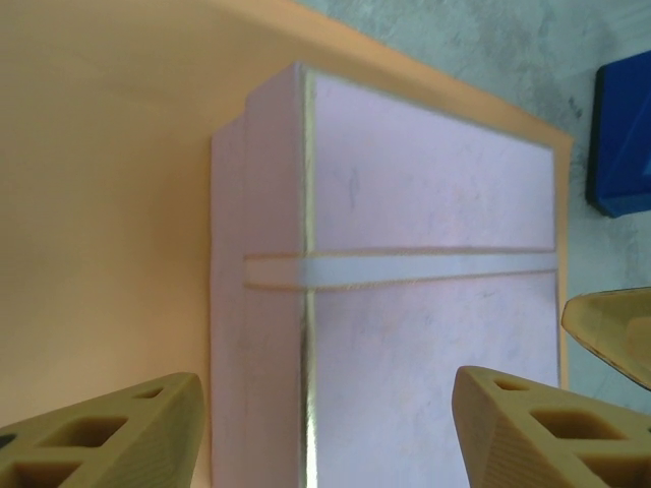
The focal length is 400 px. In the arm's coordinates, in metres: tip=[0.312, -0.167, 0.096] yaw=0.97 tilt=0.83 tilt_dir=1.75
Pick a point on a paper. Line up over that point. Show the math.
Paper: pixel (103, 203)
Where the gripper would land: (290, 373)
Gap right in the image ≈ -0.037 m
Gap up in the image ≈ 0.051 m
Image right, in the arm's axes = (cos(yaw), sin(yaw)) = (cos(0.97), sin(0.97)) = (0.565, 0.825)
Image up, in the arm's axes = (-sin(yaw), cos(yaw)) = (-0.825, 0.565)
Move = gap right × image right + gap up × image up = -0.037 × (0.565, 0.825) + 0.051 × (-0.825, 0.565) = (-0.063, -0.002) m
New position = tip + move = (0.312, -0.167) + (-0.063, -0.002) = (0.249, -0.169) m
Distance to move = √((-0.063)² + (-0.002)²) = 0.063 m
Lined up before moving (within 0.02 m)? 0.063 ≥ 0.02, so no
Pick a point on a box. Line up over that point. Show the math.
Box: pixel (427, 194)
Where the gripper would land: (290, 373)
Gap right in the image ≈ 0.049 m
Gap up in the image ≈ 0.054 m
Image right, in the arm's axes = (cos(yaw), sin(yaw)) = (cos(0.97), sin(0.97)) = (0.565, 0.825)
Image up, in the arm's axes = (-sin(yaw), cos(yaw)) = (-0.825, 0.565)
Move = gap right × image right + gap up × image up = 0.049 × (0.565, 0.825) + 0.054 × (-0.825, 0.565) = (-0.017, 0.071) m
New position = tip + move = (0.312, -0.167) + (-0.017, 0.071) = (0.295, -0.096) m
Distance to move = √((-0.017)² + 0.071²) = 0.073 m
Lined up before moving (within 0.02 m)? 0.073 ≥ 0.02, so no
